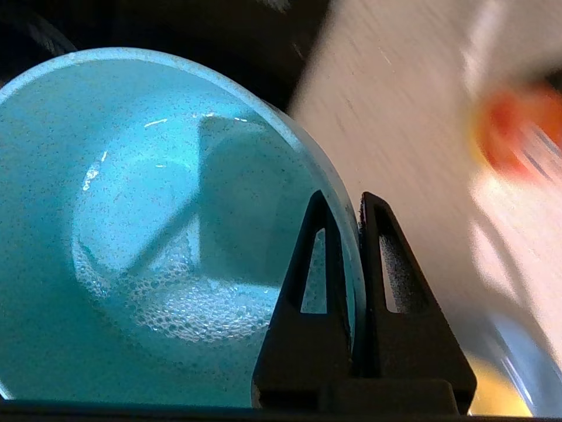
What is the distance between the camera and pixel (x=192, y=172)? around 166 mm
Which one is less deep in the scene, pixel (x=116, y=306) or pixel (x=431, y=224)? pixel (x=116, y=306)
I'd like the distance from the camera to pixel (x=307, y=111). around 208 mm
